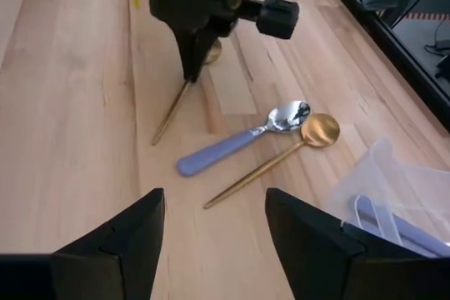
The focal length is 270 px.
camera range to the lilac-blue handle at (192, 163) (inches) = 10
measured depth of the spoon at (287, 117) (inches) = 11
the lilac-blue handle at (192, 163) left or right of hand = left
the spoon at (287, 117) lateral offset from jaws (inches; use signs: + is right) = +3
